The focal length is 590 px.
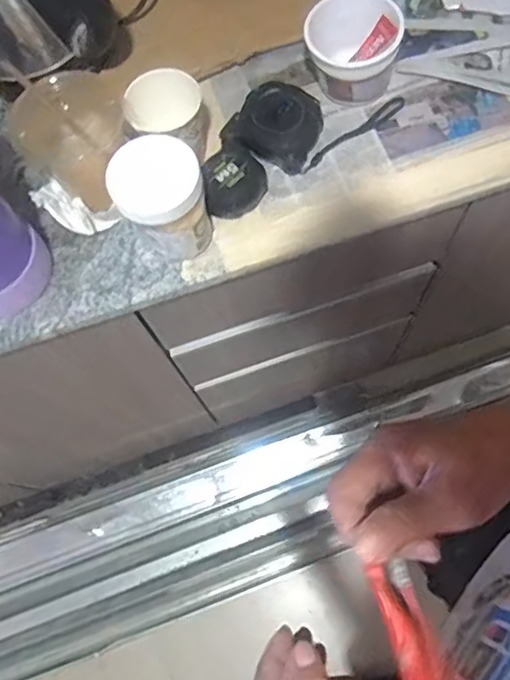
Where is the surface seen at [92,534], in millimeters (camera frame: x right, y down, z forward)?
(-353, 419, 1370)

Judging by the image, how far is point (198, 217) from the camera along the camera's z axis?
0.526 meters

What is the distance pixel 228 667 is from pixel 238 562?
0.233m

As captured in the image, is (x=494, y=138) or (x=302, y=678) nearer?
(x=302, y=678)

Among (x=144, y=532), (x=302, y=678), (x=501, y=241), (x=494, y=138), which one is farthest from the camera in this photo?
(x=144, y=532)

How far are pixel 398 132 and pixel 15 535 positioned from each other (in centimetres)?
125.7

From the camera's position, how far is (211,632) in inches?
55.52

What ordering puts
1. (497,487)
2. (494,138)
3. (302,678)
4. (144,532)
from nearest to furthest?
1. (497,487)
2. (302,678)
3. (494,138)
4. (144,532)

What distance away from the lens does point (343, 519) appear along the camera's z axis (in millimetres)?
344

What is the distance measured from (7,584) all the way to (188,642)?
421mm

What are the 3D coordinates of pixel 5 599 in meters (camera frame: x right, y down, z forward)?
(-0.547, 0.562, 1.401)

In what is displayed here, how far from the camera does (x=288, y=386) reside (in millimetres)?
1387

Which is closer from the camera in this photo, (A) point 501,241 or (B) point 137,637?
(A) point 501,241

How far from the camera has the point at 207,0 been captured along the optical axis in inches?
25.90

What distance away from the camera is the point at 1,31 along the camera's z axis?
56.1cm

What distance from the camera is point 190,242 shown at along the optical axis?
1.817ft

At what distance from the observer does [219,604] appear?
1.397 meters

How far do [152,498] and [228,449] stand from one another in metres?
0.201

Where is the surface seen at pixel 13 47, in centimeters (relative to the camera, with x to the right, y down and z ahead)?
(-24.4, -29.5, 57.9)

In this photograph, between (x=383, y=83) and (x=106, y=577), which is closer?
(x=383, y=83)

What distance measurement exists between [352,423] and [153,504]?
19.30 inches

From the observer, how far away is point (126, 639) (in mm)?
1390

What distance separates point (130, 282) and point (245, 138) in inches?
7.19
